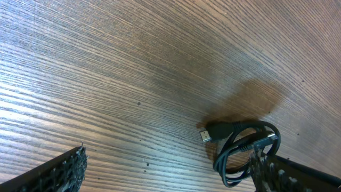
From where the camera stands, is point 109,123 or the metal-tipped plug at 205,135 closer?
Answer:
Point 109,123
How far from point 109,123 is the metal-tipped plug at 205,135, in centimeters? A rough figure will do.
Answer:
About 11 centimeters
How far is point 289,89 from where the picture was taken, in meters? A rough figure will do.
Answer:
About 0.23 meters
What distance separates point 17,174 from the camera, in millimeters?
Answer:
About 163 millimeters
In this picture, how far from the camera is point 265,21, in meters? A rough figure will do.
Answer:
About 0.18 meters
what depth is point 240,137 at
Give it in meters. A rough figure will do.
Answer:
About 0.24 meters
